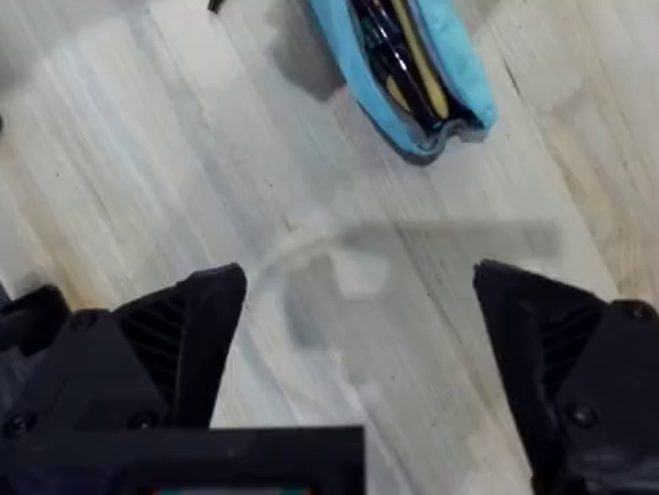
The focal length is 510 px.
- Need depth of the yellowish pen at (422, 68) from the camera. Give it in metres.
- Its depth is about 0.333 metres.
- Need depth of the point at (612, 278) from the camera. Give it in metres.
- Its depth is about 0.393 metres.
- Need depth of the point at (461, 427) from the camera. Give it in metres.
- Its depth is about 0.417 metres.
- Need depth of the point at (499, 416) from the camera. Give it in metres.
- Its depth is about 0.413 metres.
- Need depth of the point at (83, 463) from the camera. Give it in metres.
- Its depth is about 0.100 metres.
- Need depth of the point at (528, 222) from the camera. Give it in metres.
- Its depth is about 0.395 metres.
